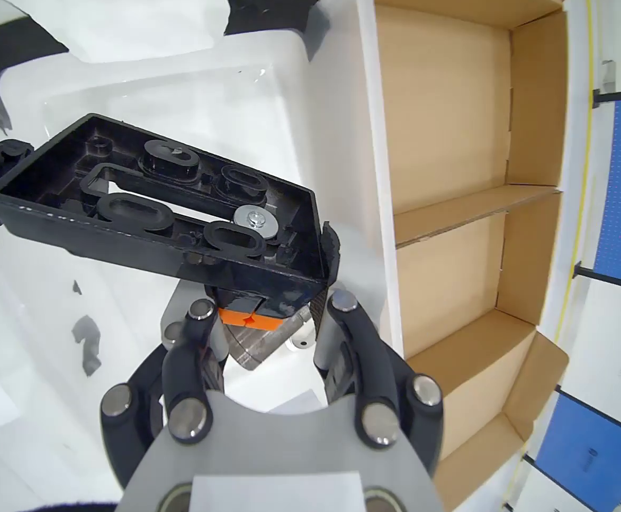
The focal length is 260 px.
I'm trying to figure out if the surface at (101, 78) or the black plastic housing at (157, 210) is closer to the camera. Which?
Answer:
The black plastic housing at (157, 210)
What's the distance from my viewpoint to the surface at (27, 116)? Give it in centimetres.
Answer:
~13.1 centimetres
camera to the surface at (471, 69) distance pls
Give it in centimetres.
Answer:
~28.5 centimetres
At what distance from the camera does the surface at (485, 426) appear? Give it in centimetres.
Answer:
~46.4 centimetres
